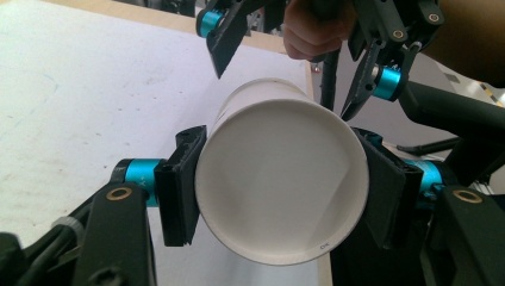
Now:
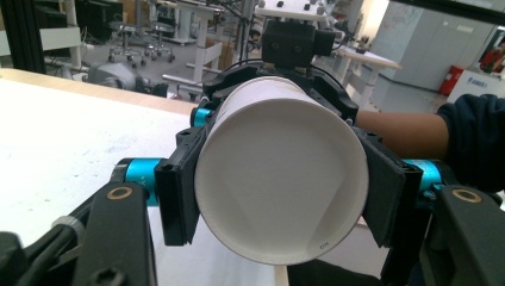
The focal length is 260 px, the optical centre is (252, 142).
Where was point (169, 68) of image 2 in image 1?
out of view
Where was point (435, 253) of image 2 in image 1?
on the gripper
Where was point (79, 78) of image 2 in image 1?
out of view
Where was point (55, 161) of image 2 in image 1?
[97, 93]
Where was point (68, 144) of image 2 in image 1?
[107, 75]
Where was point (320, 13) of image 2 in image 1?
out of view
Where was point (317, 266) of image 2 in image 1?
hidden
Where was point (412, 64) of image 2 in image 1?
out of view
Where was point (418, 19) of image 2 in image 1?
out of view
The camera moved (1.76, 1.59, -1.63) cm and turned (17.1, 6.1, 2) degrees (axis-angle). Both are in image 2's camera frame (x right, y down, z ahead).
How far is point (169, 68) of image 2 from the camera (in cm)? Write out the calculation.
Match in image 1: out of view, so can't triangulate
Depth ~ 314.5 cm
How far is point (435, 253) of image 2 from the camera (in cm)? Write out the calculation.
Match in image 1: it moves with the camera, so can't triangulate
Depth ~ 6.9 cm
